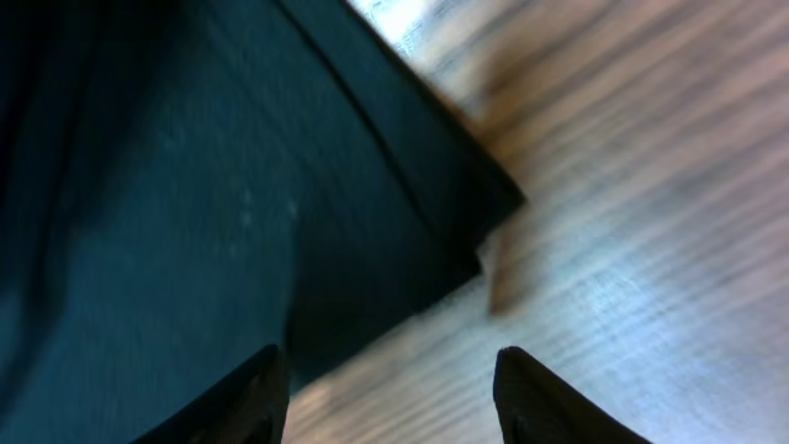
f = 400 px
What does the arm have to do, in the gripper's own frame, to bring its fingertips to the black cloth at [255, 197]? left by 36 millimetres, up by 32 millimetres and forward by 27 millimetres
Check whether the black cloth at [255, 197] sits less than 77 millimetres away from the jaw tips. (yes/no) yes
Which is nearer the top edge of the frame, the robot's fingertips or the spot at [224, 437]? the robot's fingertips
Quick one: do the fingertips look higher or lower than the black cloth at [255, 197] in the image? lower
